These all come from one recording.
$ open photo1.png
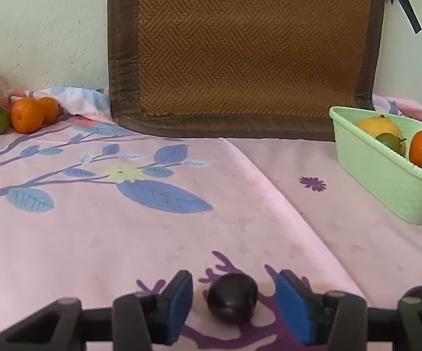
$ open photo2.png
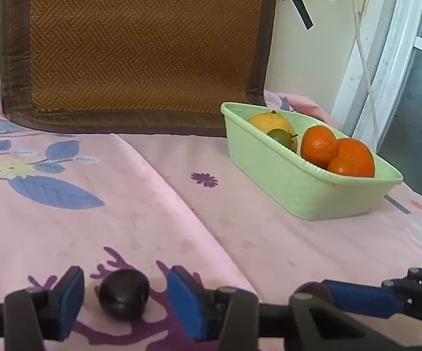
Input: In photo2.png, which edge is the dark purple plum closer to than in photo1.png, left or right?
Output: left
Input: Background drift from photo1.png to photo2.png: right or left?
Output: left
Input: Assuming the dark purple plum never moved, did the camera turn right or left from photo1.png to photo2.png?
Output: right
